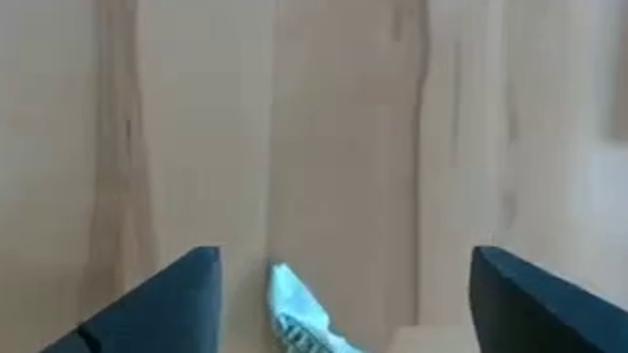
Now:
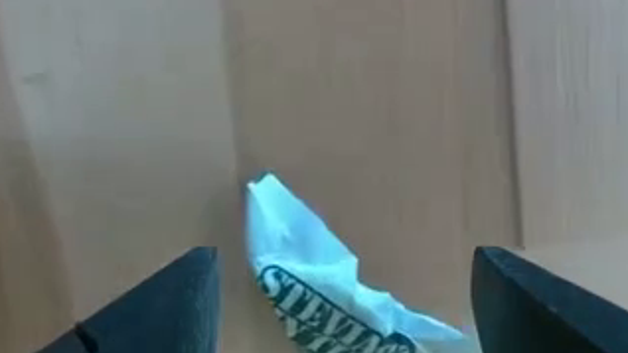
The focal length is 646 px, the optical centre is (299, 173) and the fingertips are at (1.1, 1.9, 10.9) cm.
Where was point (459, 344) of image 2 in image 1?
out of view
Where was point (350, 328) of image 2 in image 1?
out of view
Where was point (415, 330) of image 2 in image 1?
out of view
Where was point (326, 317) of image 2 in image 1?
[310, 346]
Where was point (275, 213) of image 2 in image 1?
[286, 284]
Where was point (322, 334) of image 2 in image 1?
out of view
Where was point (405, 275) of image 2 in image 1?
[352, 330]
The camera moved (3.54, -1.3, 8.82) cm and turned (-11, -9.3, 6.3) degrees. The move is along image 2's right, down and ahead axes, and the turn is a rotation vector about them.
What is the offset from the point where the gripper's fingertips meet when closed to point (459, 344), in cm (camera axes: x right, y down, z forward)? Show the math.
In image 1: out of view, so can't triangulate
Estimated depth ≈ 12.1 cm
Right of the camera = (x − centre x) × depth / focal length = (459 − 299) × 12.1 / 646 = 3.0 cm
Down from the camera = (y − centre y) × depth / focal length = (344 − 173) × 12.1 / 646 = 3.2 cm
From the fingertips = (right, down, depth) − fingertips = (3.0, 3.2, 12.1) − (1.1, 1.9, 10.9) = (1.9, 1.3, 1.2) cm
If I closed now, would that point be between the fingertips? maybe
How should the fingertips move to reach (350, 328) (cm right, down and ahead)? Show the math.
In image 1: out of view, so can't triangulate
Estimated depth ≈ 11.4 cm
Right of the camera = (x − centre x) × depth / focal length = (350 − 299) × 11.4 / 646 = 0.9 cm
Down from the camera = (y − centre y) × depth / focal length = (328 − 173) × 11.4 / 646 = 2.7 cm
From the fingertips = (right, down, depth) − fingertips = (0.9, 2.7, 11.4) − (1.1, 1.9, 10.9) = (-0.2, 0.8, 0.5) cm
If I closed now, would that point be between the fingertips? maybe
